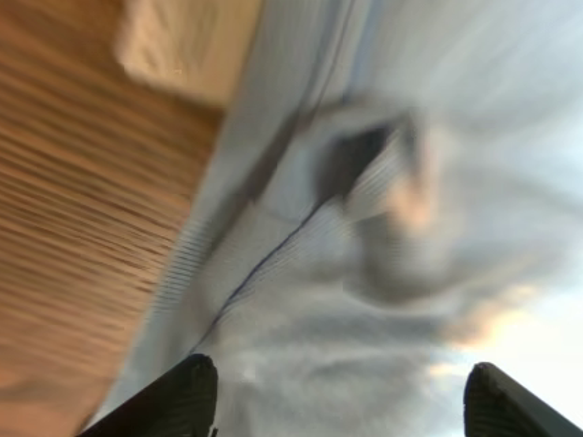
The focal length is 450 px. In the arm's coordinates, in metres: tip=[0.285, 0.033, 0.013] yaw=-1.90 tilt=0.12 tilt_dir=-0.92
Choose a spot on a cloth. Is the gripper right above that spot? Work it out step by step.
Cloth: at (486, 189)
Spot straight below the gripper: (335, 315)
Gap right in the image ≈ 0.037 m
Gap up in the image ≈ 0.036 m
Image right, in the arm's axes = (cos(yaw), sin(yaw)) = (cos(-1.90), sin(-1.90)) = (-0.323, -0.946)
Image up, in the arm's axes = (-sin(yaw), cos(yaw)) = (0.946, -0.323)
Move = gap right * image right + gap up * image up = 0.037 * (-0.323, -0.946) + 0.036 * (0.946, -0.323) = (0.022, -0.047) m
Goal = tip + move = (0.285, 0.033) + (0.022, -0.047) = (0.307, -0.014) m
Distance to move = sqrt(0.022^2 + (-0.047)^2) = 0.052 m
Lined up (within 0.02 m)? 0.052 >= 0.02, so no
